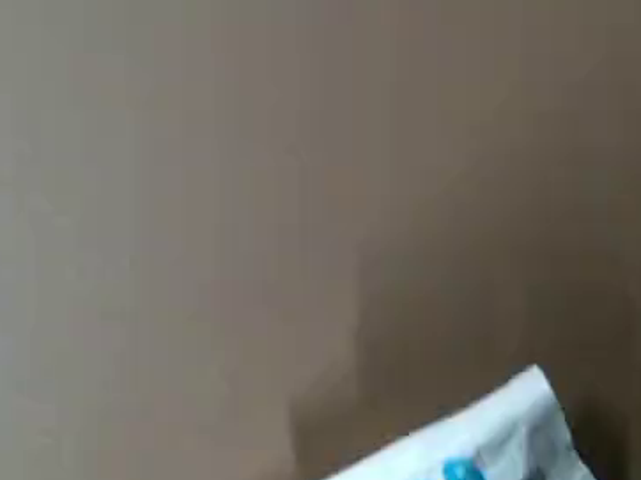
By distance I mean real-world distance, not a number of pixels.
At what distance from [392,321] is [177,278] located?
51 millimetres

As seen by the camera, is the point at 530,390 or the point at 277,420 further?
the point at 277,420

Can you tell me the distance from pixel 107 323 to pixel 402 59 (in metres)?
0.092

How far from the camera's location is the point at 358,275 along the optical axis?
0.159 m

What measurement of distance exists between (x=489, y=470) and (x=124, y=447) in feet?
0.297

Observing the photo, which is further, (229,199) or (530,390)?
(229,199)

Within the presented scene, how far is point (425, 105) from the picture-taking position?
0.495 ft

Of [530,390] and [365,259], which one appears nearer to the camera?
[530,390]

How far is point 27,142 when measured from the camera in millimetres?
160

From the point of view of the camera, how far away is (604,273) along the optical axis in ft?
0.509

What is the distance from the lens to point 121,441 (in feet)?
0.566

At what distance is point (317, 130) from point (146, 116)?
0.038m

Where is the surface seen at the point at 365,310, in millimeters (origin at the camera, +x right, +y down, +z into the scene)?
(11, 17, 161)

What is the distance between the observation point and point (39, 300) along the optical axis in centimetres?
16.7

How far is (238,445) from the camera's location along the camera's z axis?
0.170 meters

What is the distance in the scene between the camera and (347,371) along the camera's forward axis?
0.539 ft

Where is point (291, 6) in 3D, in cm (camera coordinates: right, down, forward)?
(-0.6, -4.9, 14.9)

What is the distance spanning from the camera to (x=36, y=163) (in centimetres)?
16.1

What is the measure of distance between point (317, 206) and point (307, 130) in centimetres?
1.7

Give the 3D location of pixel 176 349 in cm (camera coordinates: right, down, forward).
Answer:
(-3.4, 2.6, 16.6)

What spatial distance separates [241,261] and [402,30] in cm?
6.2
